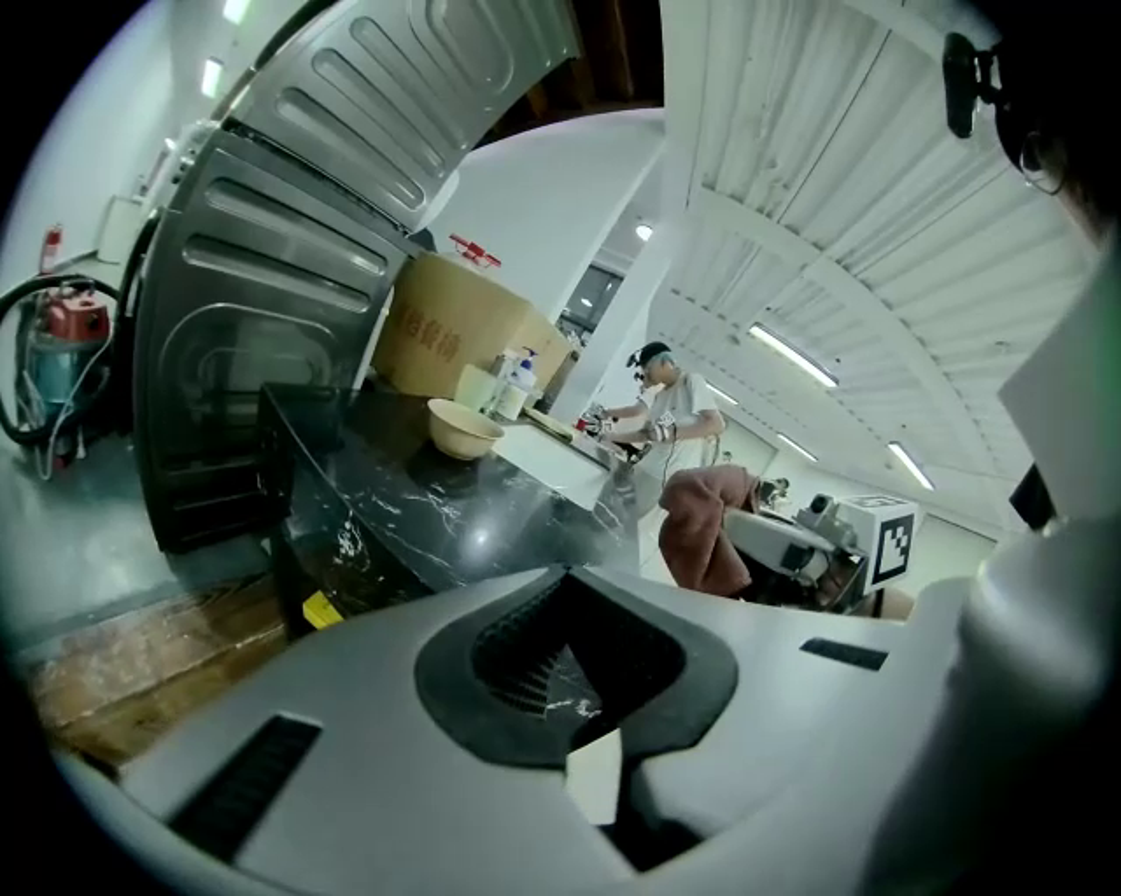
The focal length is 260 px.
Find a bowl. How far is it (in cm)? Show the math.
Location: (461, 431)
Edges: (430, 419), (491, 446)
Size in the image = sqrt((491 - 430)^2 + (446 - 419)^2) = 67 px
True size: about 8.8 cm
Distance from the camera = focal length * true size / size in the image = 260 * 8.8 / 67 = 34.1 cm
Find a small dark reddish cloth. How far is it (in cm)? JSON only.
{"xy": [703, 560], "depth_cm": 17.1}
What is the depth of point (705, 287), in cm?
280.2
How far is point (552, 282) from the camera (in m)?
1.223
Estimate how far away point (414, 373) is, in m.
0.781
